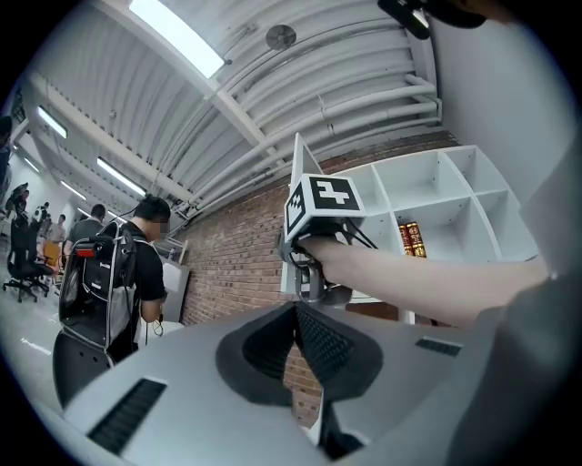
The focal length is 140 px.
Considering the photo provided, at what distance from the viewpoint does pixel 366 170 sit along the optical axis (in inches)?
26.26

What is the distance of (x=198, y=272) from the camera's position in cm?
170.4

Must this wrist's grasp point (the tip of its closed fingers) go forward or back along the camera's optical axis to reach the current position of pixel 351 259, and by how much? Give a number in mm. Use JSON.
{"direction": "forward", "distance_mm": 35}

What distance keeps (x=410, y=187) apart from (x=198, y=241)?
2822 mm

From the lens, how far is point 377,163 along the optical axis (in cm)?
62.0

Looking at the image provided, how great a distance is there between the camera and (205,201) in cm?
201.9

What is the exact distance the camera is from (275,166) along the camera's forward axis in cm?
145.9

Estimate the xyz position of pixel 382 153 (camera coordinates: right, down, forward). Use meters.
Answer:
(0.794, -0.711, 0.990)

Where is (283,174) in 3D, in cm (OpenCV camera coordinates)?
(-11.1, -71.5, 157.7)

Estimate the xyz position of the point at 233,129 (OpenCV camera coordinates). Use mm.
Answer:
(-729, -1281, 1381)

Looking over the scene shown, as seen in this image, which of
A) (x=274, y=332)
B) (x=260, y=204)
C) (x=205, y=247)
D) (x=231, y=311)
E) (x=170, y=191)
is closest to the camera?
(x=274, y=332)

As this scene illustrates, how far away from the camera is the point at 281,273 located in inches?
39.93

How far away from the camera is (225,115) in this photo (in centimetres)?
103.6

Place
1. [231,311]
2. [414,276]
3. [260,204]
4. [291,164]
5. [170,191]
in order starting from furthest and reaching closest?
1. [170,191]
2. [260,204]
3. [291,164]
4. [231,311]
5. [414,276]

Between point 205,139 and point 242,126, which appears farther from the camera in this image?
point 205,139

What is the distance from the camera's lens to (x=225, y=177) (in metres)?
1.606

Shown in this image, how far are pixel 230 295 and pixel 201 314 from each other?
0.600 m

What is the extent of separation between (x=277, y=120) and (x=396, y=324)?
1.839 m

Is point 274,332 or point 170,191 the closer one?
point 274,332

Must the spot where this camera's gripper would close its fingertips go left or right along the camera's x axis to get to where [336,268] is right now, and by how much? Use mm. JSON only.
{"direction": "right", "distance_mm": 45}

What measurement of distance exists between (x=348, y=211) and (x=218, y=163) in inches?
91.67

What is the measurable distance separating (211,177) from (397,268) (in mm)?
2678

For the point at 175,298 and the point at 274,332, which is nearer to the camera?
the point at 274,332

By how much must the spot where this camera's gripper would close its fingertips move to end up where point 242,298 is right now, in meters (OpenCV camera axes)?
(-0.446, 0.511, 0.991)

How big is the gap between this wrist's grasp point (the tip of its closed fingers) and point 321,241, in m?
0.086

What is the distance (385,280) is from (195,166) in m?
2.697

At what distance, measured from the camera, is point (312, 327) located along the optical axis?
0.081 metres
